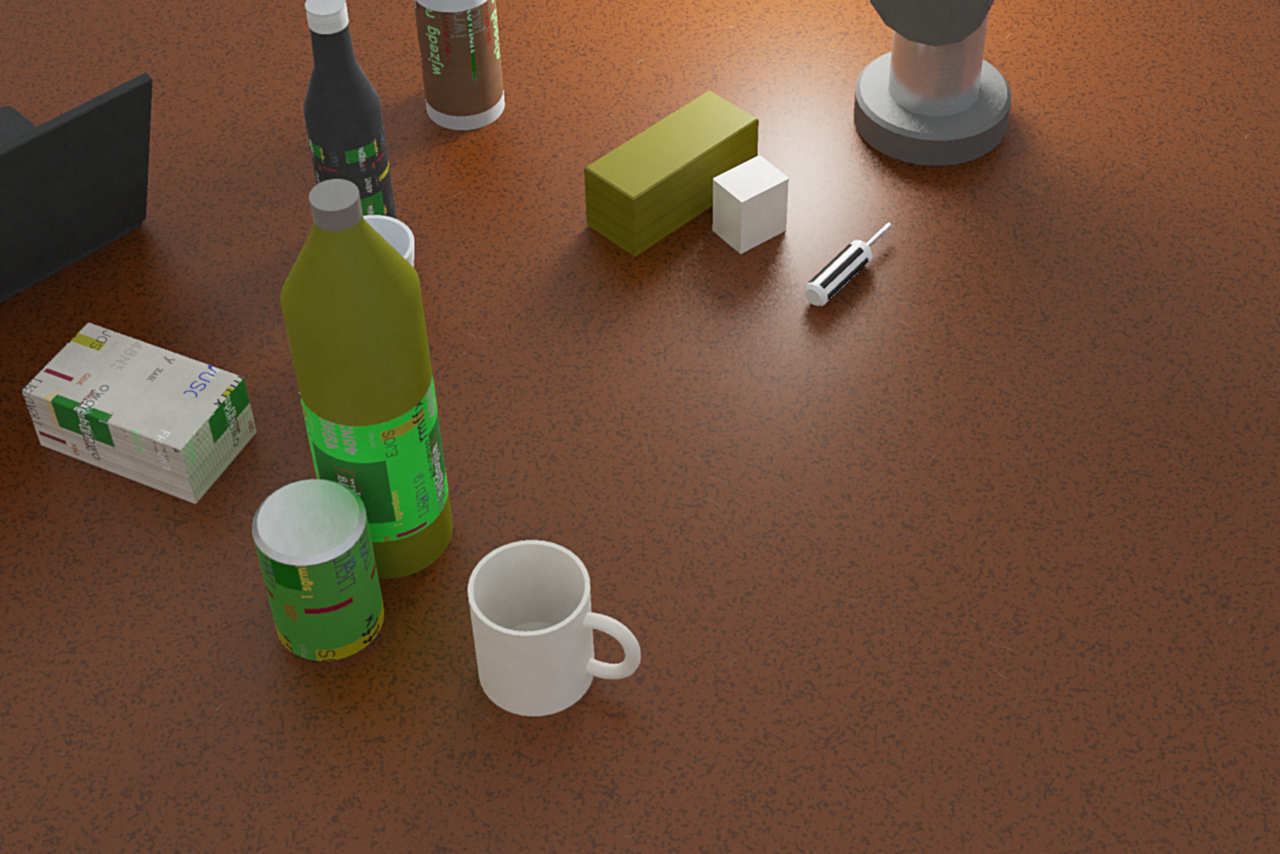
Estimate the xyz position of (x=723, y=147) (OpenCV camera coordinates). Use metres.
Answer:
(0.069, -0.230, 1.598)

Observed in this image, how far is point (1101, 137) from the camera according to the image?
1688 mm

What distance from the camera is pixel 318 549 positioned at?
48.71 inches

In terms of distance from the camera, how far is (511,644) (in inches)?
48.21

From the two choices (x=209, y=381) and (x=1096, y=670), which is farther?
(x=209, y=381)

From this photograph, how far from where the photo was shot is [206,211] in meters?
1.642

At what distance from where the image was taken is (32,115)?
1.738 meters

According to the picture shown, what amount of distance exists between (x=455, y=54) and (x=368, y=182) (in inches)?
7.04

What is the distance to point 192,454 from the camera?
138.7cm

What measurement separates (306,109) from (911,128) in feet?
1.671

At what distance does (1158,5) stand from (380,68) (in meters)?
0.730

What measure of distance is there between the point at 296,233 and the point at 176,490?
29.9cm

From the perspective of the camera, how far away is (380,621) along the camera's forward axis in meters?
1.322

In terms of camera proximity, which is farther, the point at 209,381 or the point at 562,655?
the point at 209,381

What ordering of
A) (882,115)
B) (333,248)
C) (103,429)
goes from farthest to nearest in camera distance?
(882,115)
(103,429)
(333,248)

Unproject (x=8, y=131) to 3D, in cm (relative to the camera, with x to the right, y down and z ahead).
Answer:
(-55.5, -26.0, 170.3)

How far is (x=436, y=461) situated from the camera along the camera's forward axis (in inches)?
51.88

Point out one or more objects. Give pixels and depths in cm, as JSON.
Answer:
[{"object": "mug", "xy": [537, 602], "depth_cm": 131.2}, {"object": "block", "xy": [667, 172], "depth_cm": 156.7}]
